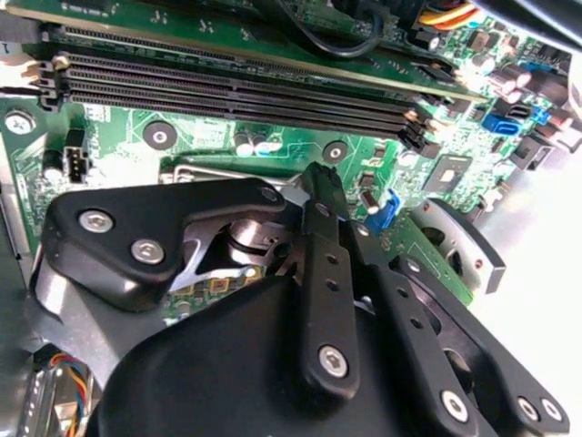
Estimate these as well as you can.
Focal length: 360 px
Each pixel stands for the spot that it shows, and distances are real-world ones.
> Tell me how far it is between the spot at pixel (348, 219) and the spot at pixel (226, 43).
6.8 cm
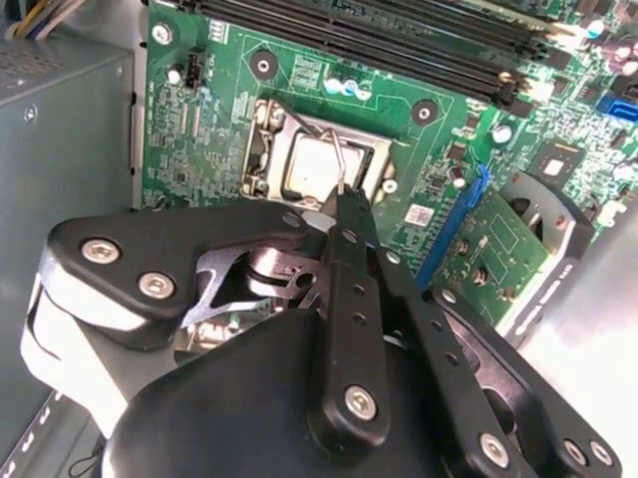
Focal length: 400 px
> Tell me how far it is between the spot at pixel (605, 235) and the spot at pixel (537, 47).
12.1 cm
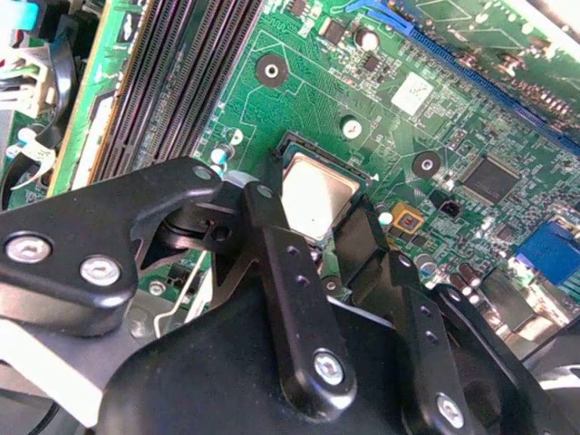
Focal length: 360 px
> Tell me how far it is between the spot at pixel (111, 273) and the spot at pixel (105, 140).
9.3 cm
